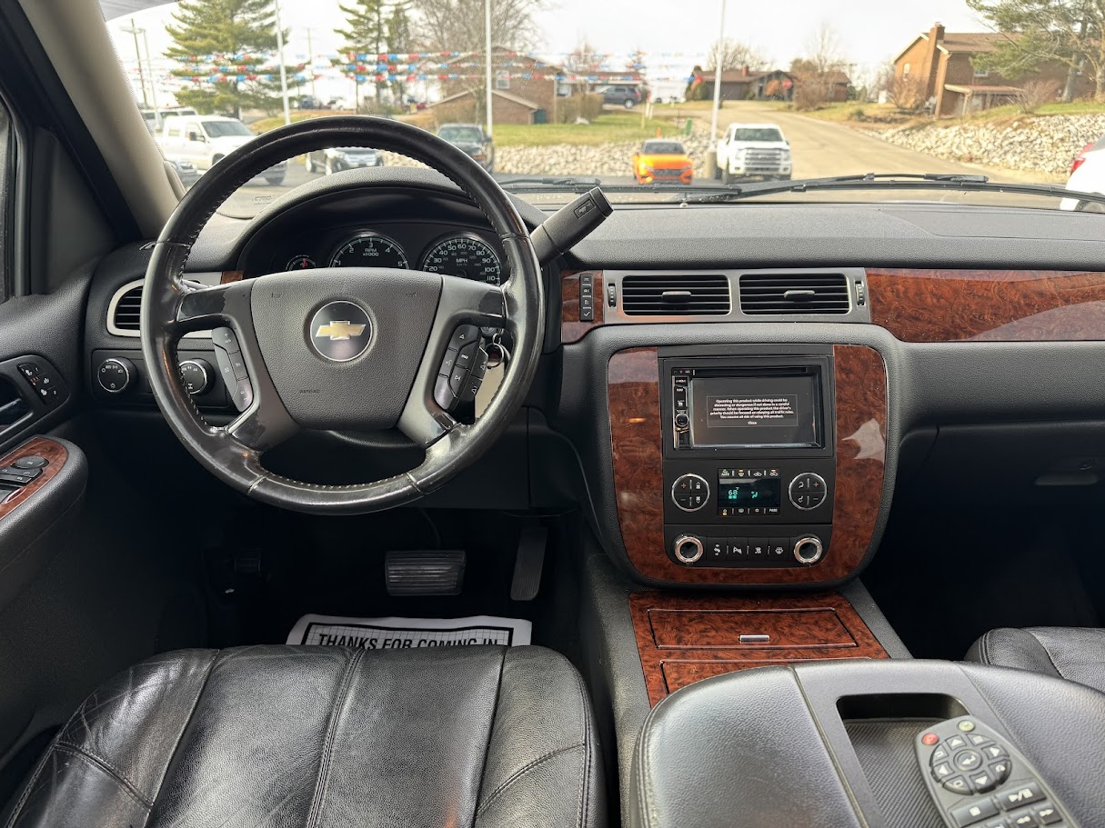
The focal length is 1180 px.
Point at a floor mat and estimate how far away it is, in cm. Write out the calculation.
Position in the image: (409, 633)
Endpoints: (289, 633), (530, 633)
Span in the image = 530 - 289 = 241 px
True span ≈ 35.7 cm
Distance = focal length × true span / span in the image = 1180 × 35.7 / 241 = 174.8 cm
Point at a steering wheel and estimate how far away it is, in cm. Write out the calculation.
Position in the image: (337, 334)
Endpoints: (145, 358), (543, 308)
Span in the image = √((543 - 145)² + (358 - 308)²) = 401 px
True span ≈ 42.3 cm
Distance = focal length × true span / span in the image = 1180 × 42.3 / 401 = 124.5 cm
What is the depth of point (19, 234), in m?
1.48
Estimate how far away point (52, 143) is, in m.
1.50
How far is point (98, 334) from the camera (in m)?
1.52
